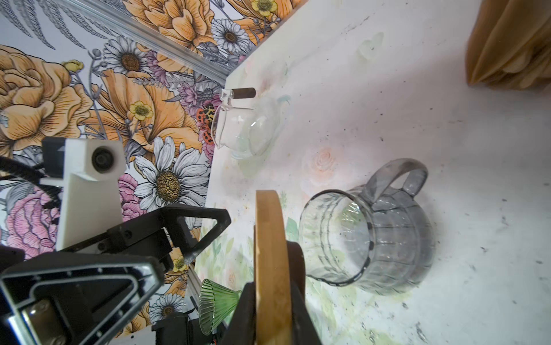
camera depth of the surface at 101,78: 59.7 centimeters.
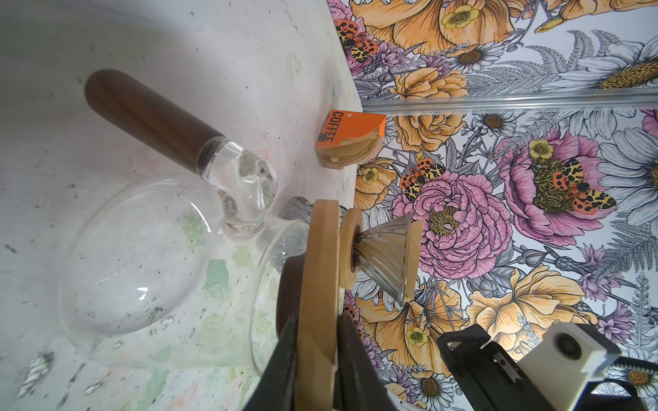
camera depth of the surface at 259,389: 6.1 centimeters.
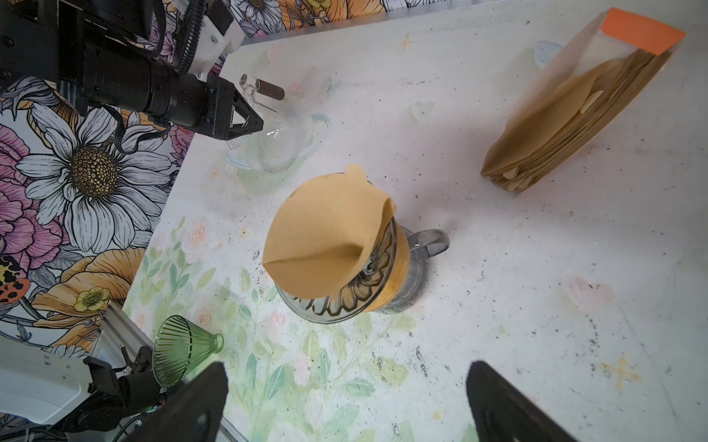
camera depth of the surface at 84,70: 21.9 centimeters.
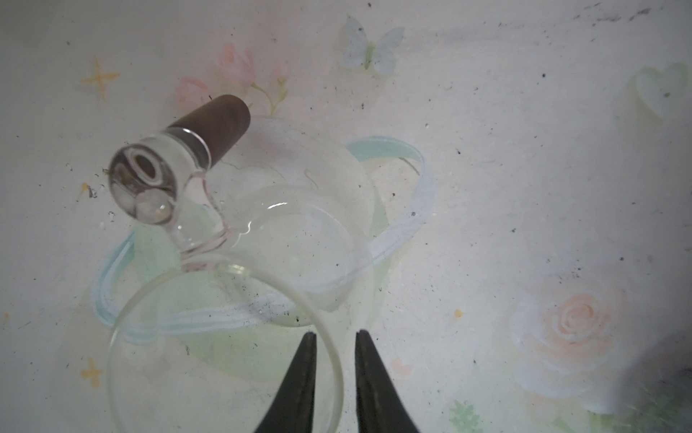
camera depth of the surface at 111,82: 17.6 centimeters.
